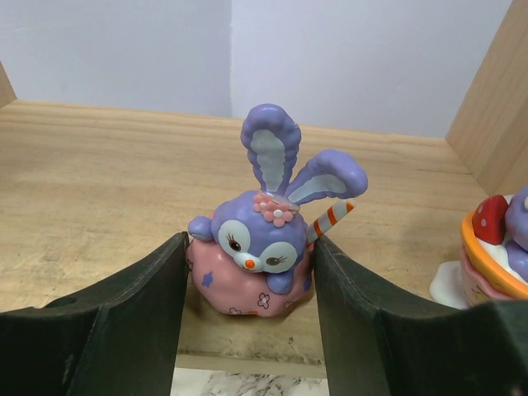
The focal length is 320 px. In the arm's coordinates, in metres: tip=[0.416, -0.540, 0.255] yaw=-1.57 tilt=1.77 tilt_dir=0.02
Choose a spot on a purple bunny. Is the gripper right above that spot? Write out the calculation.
Purple bunny: at (259, 227)
Where the gripper would land: (250, 267)
Offset right in the image ≈ 0.002 m
Offset up in the image ≈ -0.025 m (measured in the arm's xy plane; from this camera angle, the point appears above the landing spot)
Image right, in the arm's axes = (cos(yaw), sin(yaw)) = (cos(-1.57), sin(-1.57)) = (0.001, -1.000)
Image up, in the arm's axes = (-sin(yaw), cos(yaw)) = (1.000, 0.001)
Move = offset right · image right + offset up · image up = 0.002 · (0.001, -1.000) + (-0.025) · (1.000, 0.001) = (-0.025, -0.002) m
Goal = tip + move = (0.416, -0.540) + (-0.025, -0.002) = (0.391, -0.542) m
Distance to move = √((-0.025)² + (-0.002)²) = 0.025 m
Lined up (within 0.02 m)? 0.025 ≥ 0.02, so no
